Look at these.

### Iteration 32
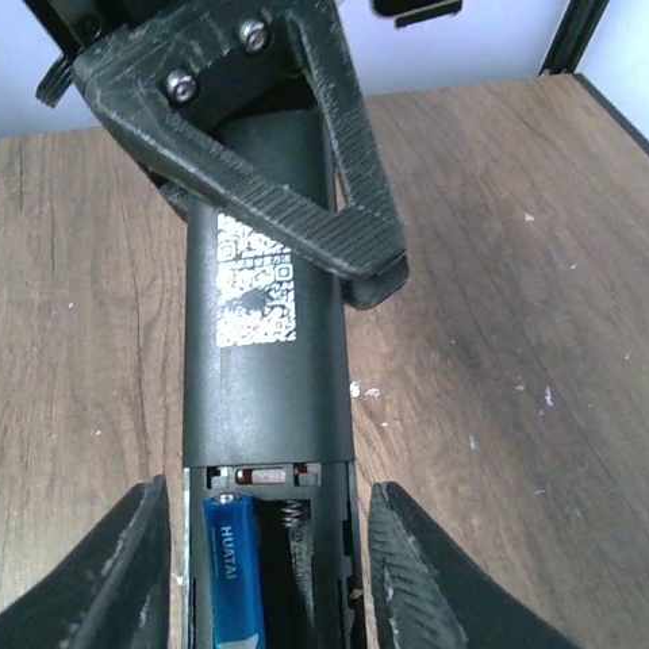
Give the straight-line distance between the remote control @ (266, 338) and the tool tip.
About 1.6 inches from the remote control @ (266, 338).


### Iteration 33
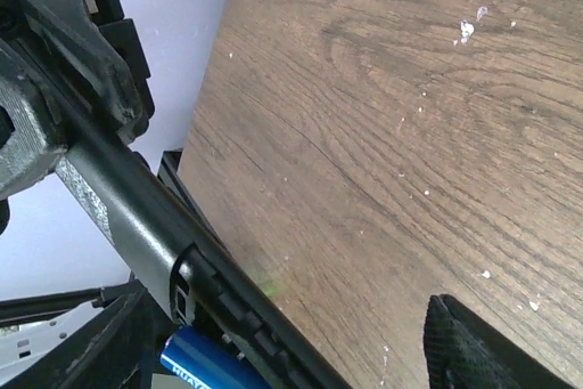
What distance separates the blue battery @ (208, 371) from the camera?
It's about 3.9 inches away.

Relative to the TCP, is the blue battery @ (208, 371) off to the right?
no


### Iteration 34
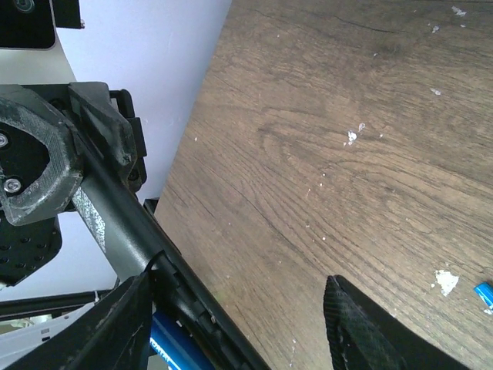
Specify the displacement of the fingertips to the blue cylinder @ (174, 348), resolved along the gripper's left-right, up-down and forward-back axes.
Head 1.0 inches left, 0.7 inches down and 0.3 inches back.

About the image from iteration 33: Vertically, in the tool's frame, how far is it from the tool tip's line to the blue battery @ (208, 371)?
0.5 inches down.

